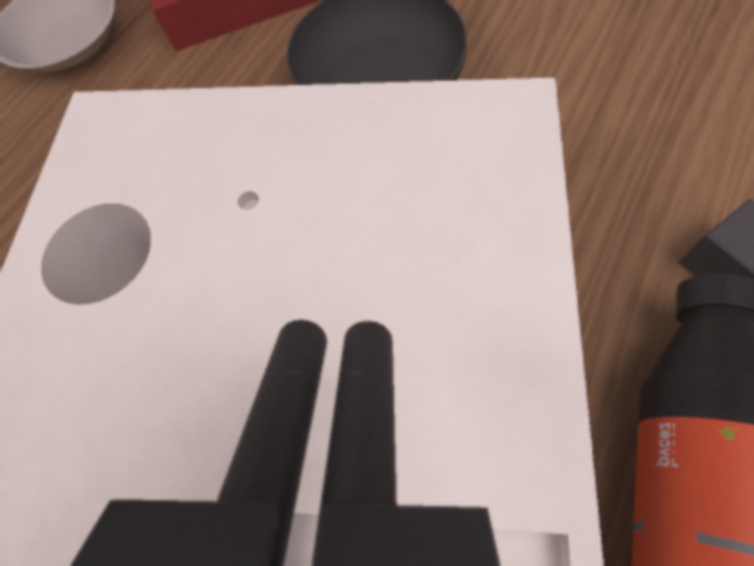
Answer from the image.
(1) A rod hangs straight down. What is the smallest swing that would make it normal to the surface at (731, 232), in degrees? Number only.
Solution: 0
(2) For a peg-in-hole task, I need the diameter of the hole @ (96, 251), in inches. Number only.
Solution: 1.7
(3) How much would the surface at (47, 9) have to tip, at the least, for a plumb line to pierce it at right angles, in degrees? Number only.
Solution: 42
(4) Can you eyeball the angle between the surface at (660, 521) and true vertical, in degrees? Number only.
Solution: 25
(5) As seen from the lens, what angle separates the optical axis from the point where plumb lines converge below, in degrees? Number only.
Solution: 25
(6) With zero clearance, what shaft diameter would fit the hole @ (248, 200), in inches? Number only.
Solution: 0.3
